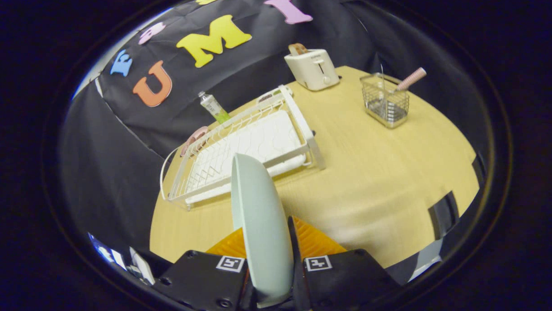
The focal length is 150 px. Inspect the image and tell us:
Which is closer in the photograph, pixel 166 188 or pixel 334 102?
pixel 334 102

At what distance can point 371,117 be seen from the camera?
0.290 m

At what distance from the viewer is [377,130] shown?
260 millimetres

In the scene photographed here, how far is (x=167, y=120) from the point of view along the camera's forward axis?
2.382 feet

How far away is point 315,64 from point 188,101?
0.708 m

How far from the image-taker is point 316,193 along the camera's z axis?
23.2 cm

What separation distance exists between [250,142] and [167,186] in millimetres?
511

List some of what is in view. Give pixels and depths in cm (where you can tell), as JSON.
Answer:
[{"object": "table", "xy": [382, 176], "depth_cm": 19.3}, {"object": "plate", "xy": [260, 221]}]

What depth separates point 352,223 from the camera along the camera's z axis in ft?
0.546

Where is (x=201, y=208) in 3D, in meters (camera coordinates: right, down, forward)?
(-0.201, 0.161, 0.328)

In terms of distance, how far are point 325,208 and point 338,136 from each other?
0.606ft

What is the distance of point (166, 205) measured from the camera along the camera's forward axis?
1.400 feet

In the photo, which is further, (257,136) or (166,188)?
(166,188)

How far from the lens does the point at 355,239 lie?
145 millimetres

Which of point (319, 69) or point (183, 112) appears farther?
point (183, 112)

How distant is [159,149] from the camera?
806mm

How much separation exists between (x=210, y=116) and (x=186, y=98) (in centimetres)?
20.6

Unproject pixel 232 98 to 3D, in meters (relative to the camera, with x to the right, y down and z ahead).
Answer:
(-0.241, -0.364, 0.726)
